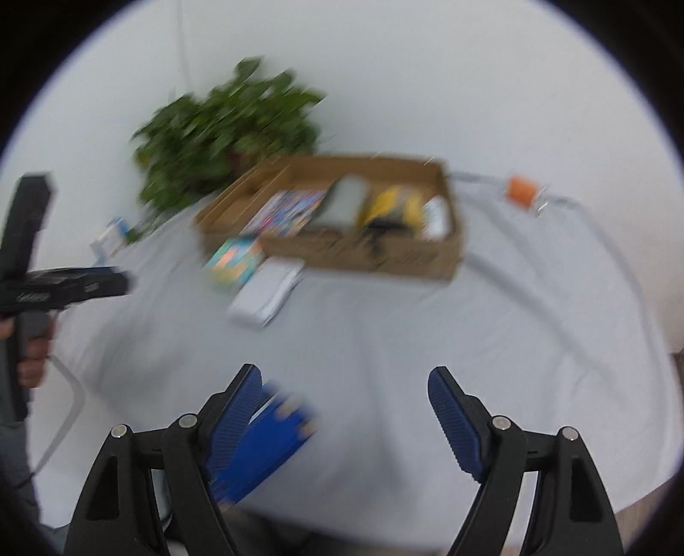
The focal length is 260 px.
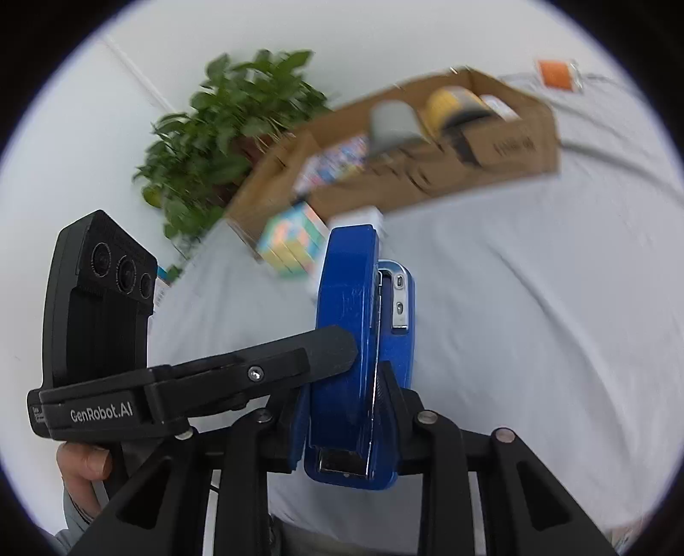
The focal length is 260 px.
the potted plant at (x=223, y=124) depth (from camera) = 496 mm.
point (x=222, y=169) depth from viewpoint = 573 mm.
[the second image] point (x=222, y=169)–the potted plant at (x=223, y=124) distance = 120 mm.
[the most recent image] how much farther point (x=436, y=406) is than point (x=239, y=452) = 83 mm.
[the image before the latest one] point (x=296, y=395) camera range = 235 mm.
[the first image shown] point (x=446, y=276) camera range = 341 mm.
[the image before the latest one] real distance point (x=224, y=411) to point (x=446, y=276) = 329 mm.
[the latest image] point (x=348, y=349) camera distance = 106 mm.
